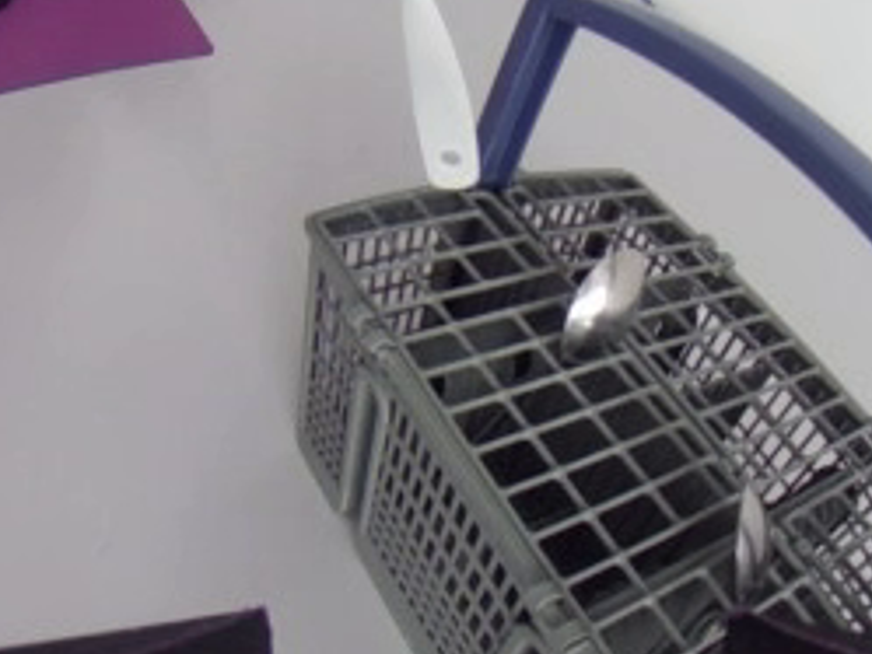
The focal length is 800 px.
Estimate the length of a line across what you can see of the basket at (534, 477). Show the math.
True span ~ 18.0 cm
Edges: (392, 615), (765, 307)
Apparent span = sqrt((765 - 392)**2 + (615 - 307)**2) = 484 px
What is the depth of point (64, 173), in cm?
42.2
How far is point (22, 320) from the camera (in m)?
0.344
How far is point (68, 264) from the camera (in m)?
0.376
